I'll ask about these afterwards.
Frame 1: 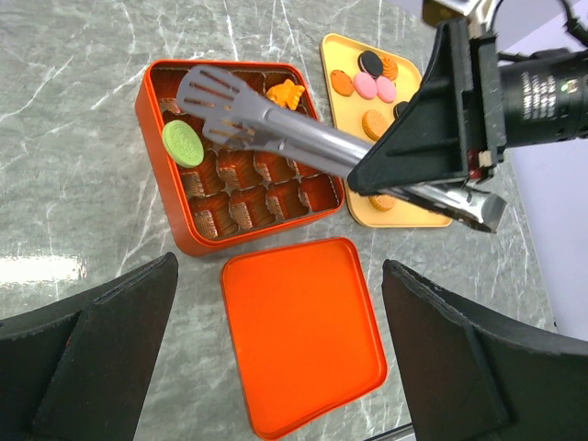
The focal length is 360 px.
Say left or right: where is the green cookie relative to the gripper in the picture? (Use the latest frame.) Left.
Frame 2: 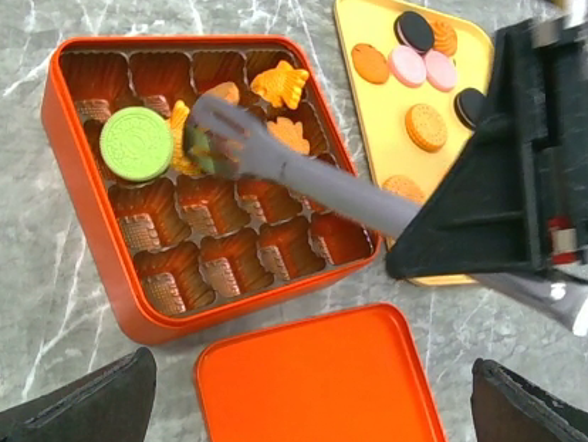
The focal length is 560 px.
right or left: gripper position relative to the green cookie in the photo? Right.
